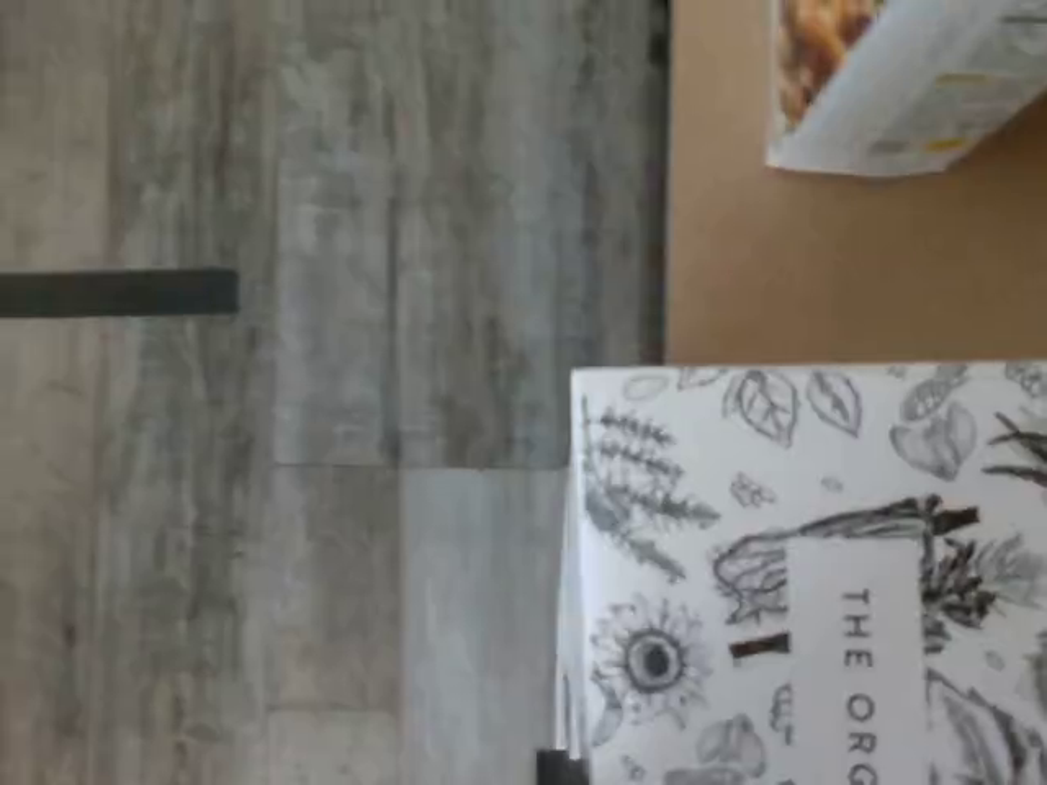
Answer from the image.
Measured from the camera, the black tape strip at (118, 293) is 408mm away.
